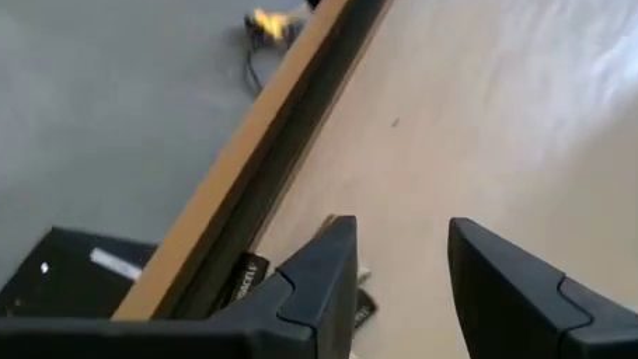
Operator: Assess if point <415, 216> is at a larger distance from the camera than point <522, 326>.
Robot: Yep
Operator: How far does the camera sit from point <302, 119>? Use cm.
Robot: 25.4 cm
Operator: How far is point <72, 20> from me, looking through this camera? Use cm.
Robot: 124.4 cm
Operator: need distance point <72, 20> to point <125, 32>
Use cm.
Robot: 14.3 cm
